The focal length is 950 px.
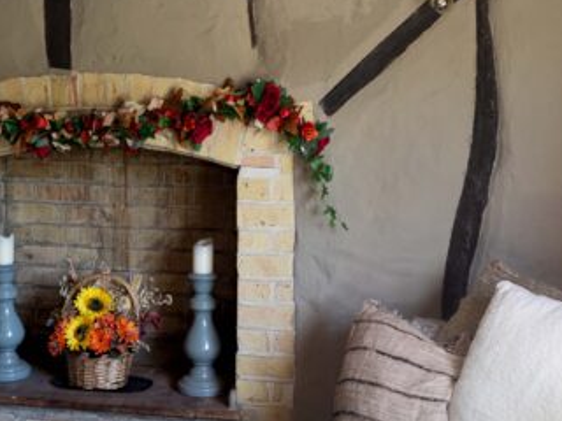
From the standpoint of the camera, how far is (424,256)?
317cm

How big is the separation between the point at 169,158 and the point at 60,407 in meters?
1.03

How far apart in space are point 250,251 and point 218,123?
0.45 metres

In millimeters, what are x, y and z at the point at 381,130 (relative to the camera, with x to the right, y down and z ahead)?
(328, -261, 3122)

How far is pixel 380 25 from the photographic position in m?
3.06

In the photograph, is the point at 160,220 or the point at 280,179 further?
the point at 160,220

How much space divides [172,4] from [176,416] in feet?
4.60

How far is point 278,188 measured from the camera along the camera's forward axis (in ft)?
10.5

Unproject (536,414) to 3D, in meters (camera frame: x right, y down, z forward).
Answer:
(0.60, 0.48, 2.32)

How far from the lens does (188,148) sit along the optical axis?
3185mm

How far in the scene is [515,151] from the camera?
3072 millimetres

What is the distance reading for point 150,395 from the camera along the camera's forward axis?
3.38 m

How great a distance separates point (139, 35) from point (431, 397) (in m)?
1.53

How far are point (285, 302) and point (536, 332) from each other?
1040mm

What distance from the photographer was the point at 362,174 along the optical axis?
316 centimetres

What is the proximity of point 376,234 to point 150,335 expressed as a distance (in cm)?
114

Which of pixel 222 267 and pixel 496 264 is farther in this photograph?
pixel 222 267

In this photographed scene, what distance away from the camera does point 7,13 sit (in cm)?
322

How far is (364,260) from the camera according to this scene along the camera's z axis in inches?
126

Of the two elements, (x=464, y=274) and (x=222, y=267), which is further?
(x=222, y=267)

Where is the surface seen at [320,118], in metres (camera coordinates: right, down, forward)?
(0.13, -0.30, 3.15)
